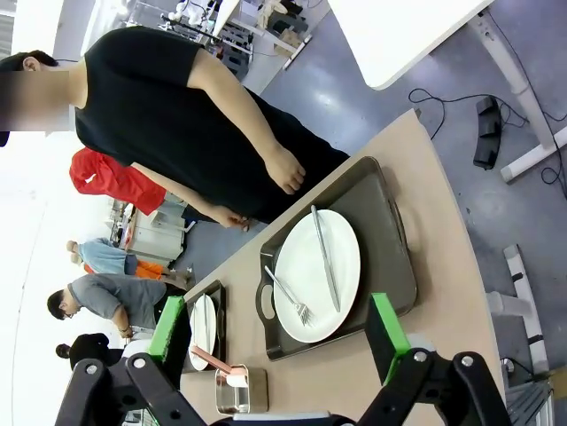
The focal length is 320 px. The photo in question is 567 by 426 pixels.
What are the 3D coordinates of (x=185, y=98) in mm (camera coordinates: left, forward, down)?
(231, 698, -281)

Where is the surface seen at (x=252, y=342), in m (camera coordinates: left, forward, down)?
(0.078, 0.769, 0.308)

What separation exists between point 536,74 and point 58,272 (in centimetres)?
579.0

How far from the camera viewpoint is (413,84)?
5.439 ft

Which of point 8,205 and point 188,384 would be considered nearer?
point 188,384

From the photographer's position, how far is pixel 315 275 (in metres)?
0.619

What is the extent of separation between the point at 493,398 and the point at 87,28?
5.446m

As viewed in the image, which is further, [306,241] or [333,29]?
[333,29]

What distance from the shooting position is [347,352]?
514 mm

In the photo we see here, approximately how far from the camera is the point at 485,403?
6.8cm

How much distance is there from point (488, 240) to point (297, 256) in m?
0.920

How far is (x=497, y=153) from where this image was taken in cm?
115.5

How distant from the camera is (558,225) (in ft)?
2.879

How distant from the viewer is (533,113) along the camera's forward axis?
776mm

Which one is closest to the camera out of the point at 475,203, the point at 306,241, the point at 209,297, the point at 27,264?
the point at 306,241

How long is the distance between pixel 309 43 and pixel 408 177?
9.196 ft

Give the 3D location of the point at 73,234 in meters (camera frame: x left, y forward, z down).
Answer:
(3.479, 4.559, 0.257)

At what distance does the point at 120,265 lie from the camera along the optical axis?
3398 millimetres

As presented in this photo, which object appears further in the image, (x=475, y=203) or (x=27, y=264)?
(x=27, y=264)

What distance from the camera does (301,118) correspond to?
8.293 feet

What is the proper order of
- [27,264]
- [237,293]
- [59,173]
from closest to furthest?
[237,293] < [27,264] < [59,173]

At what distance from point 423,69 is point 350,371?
1.729m

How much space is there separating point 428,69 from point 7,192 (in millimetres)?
6073
